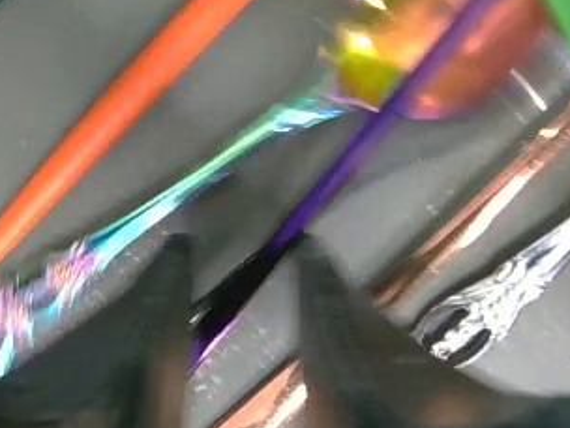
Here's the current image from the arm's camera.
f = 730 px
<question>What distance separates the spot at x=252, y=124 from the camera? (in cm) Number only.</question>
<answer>14.5</answer>
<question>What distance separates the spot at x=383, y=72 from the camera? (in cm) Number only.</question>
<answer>14.0</answer>
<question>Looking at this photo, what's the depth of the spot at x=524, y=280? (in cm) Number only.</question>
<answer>15.4</answer>
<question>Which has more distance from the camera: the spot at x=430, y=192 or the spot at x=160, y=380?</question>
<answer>spot at x=430, y=192</answer>
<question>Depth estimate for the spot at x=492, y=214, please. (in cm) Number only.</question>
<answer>15.0</answer>
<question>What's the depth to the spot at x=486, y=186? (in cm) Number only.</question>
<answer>14.8</answer>
